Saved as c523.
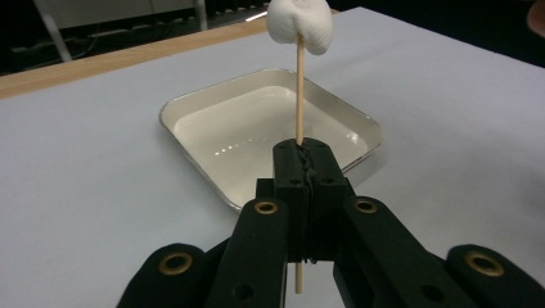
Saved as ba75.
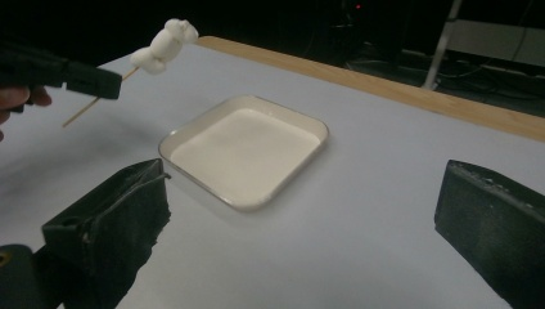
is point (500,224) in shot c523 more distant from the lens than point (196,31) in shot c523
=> no
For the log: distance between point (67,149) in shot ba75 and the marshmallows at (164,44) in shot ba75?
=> 0.201 meters
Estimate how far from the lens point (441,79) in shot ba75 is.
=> 1.645 meters
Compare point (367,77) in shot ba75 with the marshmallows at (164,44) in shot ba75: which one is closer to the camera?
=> the marshmallows at (164,44) in shot ba75
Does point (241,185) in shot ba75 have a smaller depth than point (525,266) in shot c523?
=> no
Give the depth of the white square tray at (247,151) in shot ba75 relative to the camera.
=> 0.316 meters
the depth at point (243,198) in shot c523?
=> 0.198 meters
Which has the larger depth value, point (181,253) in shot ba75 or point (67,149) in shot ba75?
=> point (67,149) in shot ba75
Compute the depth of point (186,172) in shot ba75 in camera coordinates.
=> 0.275 meters
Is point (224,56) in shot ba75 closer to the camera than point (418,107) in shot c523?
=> no
